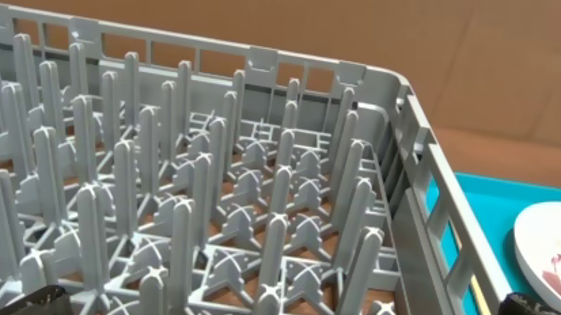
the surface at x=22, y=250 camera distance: 11 inches
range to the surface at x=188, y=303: 11 inches
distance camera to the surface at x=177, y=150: 17 inches
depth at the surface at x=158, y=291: 8 inches
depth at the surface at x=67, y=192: 14 inches
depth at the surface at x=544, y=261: 14 inches
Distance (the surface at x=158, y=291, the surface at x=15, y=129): 9 inches
